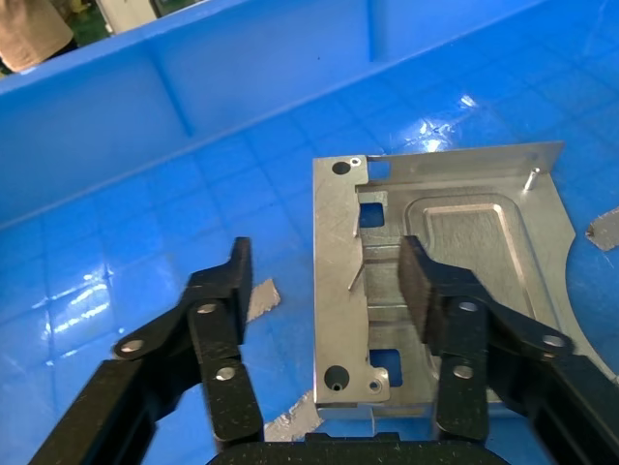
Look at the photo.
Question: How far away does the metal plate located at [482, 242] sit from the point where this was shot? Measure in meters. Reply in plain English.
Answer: The range from the camera to the metal plate located at [482, 242] is 0.284 metres.

